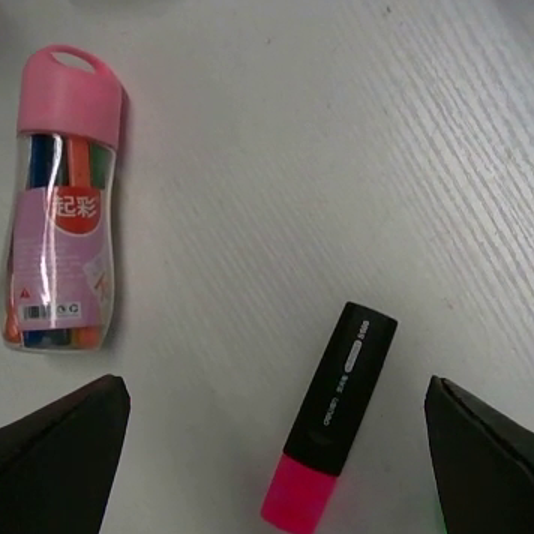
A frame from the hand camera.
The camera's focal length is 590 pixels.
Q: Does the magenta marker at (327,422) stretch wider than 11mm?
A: Yes
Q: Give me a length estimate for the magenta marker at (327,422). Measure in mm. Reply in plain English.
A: 104mm.
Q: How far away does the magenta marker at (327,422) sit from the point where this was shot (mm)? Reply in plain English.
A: The depth is 253mm.
